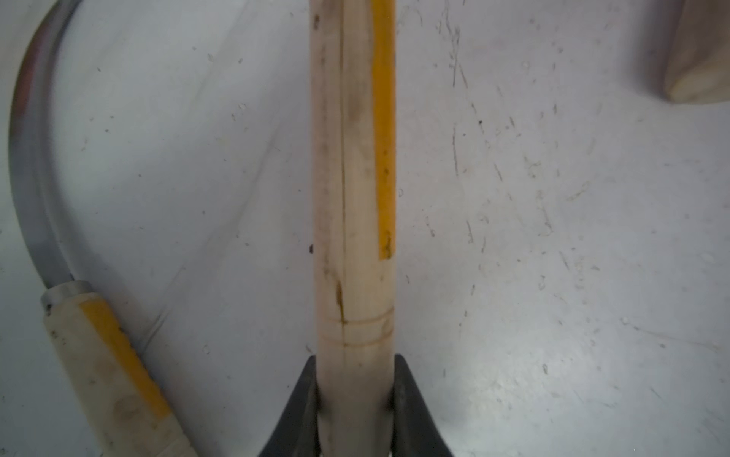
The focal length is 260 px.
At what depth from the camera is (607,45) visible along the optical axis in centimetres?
10.4

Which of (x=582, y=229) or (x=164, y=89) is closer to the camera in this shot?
(x=582, y=229)

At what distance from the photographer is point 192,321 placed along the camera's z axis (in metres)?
0.125

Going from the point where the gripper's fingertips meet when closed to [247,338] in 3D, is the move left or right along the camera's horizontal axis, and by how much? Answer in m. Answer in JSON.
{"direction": "left", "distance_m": 0.052}

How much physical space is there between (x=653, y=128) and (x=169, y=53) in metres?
0.224

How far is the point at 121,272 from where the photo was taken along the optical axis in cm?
13.2

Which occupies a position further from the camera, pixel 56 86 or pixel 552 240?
pixel 56 86

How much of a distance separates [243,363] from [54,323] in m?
0.084

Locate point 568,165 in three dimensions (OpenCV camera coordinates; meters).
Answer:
(0.085, -0.023, 0.104)

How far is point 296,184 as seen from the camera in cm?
12.1

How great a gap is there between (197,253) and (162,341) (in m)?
0.045

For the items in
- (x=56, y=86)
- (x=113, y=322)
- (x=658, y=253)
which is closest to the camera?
(x=658, y=253)

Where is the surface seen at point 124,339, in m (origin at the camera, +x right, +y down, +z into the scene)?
(-0.112, 0.051, 0.122)

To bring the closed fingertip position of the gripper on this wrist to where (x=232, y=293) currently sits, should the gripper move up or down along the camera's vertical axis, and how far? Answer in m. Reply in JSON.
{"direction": "up", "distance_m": 0.020}

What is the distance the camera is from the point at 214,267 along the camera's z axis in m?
0.124

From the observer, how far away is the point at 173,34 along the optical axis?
0.448 feet

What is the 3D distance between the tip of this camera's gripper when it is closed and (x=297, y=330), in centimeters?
3.5

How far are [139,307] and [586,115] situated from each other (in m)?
0.221

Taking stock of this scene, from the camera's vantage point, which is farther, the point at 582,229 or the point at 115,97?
the point at 115,97

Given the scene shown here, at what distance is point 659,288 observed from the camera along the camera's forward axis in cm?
9.7

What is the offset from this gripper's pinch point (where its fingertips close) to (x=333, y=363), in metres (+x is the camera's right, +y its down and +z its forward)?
(-0.007, -0.018, -0.031)

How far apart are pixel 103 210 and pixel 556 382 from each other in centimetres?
22.6

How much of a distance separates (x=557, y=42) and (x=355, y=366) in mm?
140

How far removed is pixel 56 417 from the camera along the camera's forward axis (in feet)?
0.443

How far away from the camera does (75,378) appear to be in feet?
0.362

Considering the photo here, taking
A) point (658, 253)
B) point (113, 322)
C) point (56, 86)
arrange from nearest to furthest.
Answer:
point (658, 253) < point (113, 322) < point (56, 86)

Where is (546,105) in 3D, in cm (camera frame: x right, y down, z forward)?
(7.8, -4.6, 10.6)
